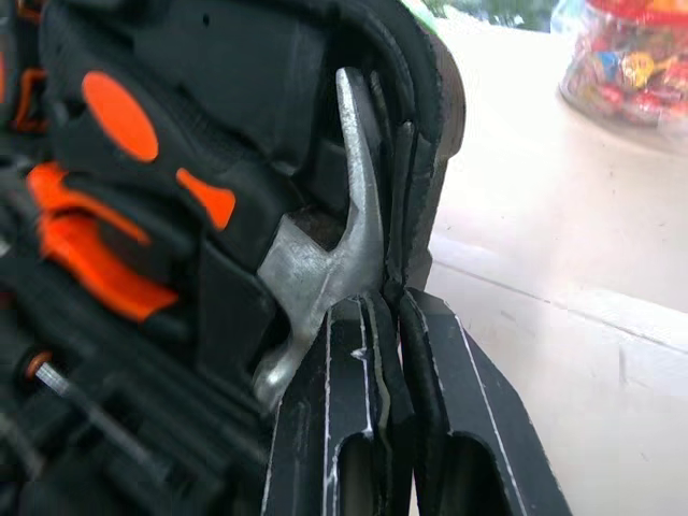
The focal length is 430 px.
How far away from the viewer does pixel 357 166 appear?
0.09 meters

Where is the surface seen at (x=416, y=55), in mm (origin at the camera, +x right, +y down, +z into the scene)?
(15, -39, 81)

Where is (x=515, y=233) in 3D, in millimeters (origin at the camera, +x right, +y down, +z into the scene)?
(103, -15, 248)

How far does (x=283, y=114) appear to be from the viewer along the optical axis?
0.10 m

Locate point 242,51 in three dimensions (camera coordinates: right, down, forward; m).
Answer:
(-0.023, -0.049, 0.100)

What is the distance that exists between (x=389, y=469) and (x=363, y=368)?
0.59 inches

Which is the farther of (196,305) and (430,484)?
(196,305)

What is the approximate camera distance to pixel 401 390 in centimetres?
6.5

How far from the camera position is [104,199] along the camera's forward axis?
14.1cm

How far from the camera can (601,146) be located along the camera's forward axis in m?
0.31

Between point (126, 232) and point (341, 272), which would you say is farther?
point (126, 232)

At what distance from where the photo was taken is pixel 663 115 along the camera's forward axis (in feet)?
0.99

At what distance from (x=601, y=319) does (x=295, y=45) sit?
197 mm

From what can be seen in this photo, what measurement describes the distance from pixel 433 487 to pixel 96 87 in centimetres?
13.7

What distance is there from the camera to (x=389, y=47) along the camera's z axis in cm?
8.2

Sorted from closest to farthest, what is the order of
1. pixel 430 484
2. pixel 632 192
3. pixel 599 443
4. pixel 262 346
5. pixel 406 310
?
pixel 430 484, pixel 406 310, pixel 262 346, pixel 599 443, pixel 632 192

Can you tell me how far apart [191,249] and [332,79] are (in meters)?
0.07

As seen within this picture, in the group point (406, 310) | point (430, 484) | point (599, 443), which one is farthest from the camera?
point (599, 443)

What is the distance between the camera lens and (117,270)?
0.15 metres

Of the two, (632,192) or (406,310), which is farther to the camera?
(632,192)

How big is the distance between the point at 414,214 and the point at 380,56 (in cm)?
3.3

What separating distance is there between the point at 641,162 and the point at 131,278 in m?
0.33

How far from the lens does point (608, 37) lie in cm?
29.7
